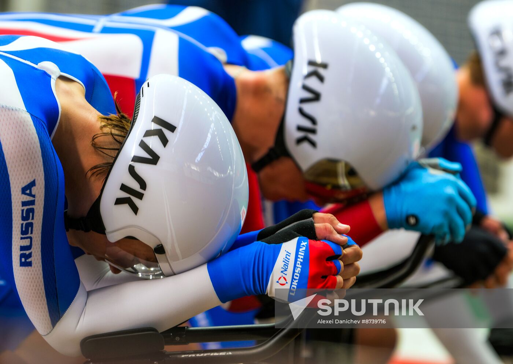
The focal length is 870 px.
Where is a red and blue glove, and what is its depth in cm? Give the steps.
Location: (276, 269)
Edges: (210, 276), (341, 262)
Span in the image = sqrt((341 - 210)**2 + (276 - 262)**2) = 132 px
Physical span ~ 18.0 cm
Depth = focal length * physical span / span in the image = 870 * 18.0 / 132 = 118.6 cm
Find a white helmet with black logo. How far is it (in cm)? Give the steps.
Location: (171, 184)
Edges: (148, 278), (196, 87)
Span in the image = sqrt((196 - 148)**2 + (278 - 87)**2) = 197 px
Physical span ~ 27.0 cm
Depth = focal length * physical span / span in the image = 870 * 27.0 / 197 = 119.2 cm
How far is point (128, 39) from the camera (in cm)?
162.3
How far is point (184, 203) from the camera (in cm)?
117.2
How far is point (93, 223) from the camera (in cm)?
121.7
